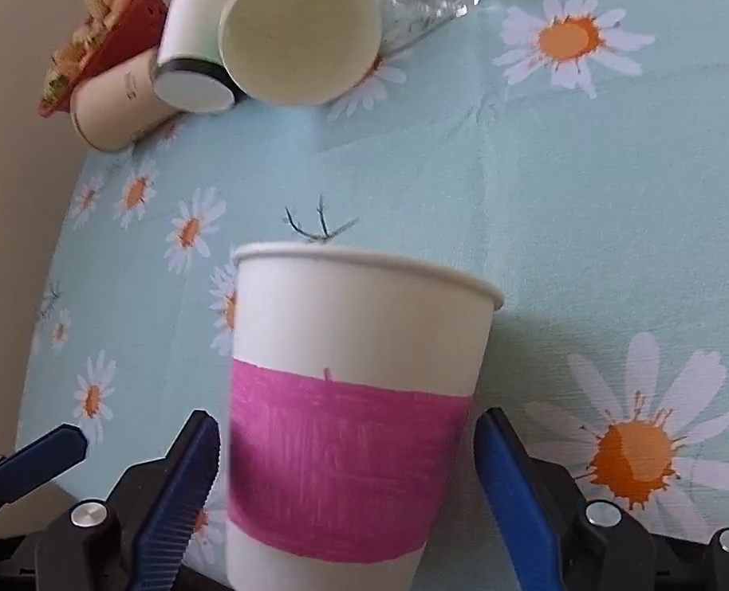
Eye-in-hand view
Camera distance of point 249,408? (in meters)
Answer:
0.108 meters.
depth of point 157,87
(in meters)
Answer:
0.270 meters.
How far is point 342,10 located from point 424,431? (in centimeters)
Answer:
18.5 centimeters.
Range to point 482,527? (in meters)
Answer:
0.133 meters.
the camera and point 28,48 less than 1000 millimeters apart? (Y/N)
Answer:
Y.
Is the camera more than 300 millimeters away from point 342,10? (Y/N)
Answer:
N.
